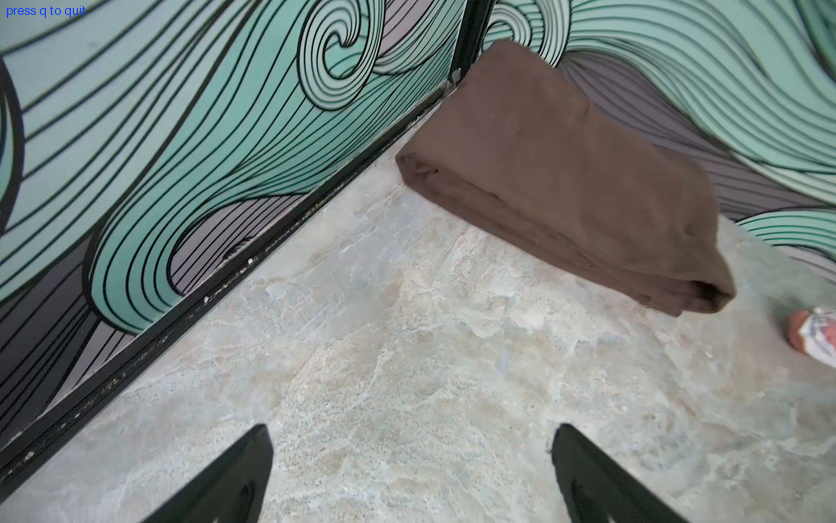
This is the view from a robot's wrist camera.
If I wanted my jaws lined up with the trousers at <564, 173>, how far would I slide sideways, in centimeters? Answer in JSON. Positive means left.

{"left_cm": -17.7}

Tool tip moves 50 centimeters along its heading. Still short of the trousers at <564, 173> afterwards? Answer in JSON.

{"answer": false}

